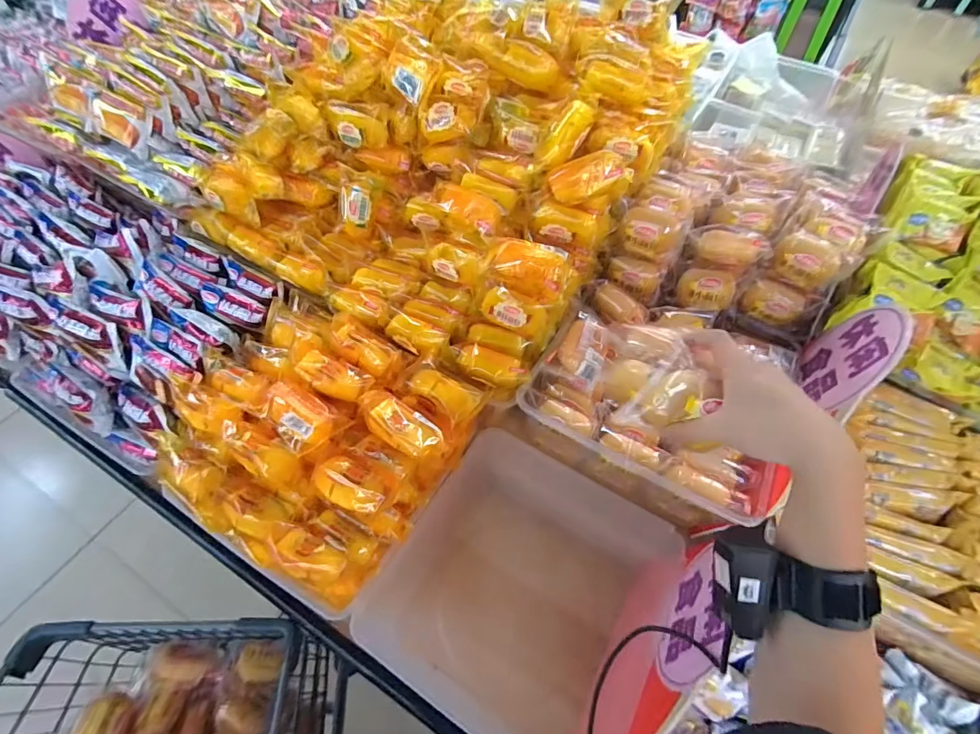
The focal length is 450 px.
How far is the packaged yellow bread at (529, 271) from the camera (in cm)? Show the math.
Edges: (490, 253), (568, 285)
True span ≈ 10.0 cm
Apparent span = √((568 − 490)² + (285 − 253)²) = 84 px
Depth = focal length × true span ÷ apparent span = 450 × 10.0 ÷ 84 = 53.6 cm
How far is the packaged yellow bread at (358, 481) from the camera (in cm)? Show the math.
Edges: (315, 468), (393, 502)
True span ≈ 9.0 cm
Apparent span = √((393 − 315)² + (502 − 468)²) = 85 px
Depth = focal length × true span ÷ apparent span = 450 × 9.0 ÷ 85 = 47.6 cm
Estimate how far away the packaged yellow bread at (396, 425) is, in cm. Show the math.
Edges: (361, 399), (441, 451)
True span ≈ 9.9 cm
Apparent span = √((441 − 361)² + (451 − 399)²) = 95 px
Depth = focal length × true span ÷ apparent span = 450 × 9.9 ÷ 95 = 46.9 cm
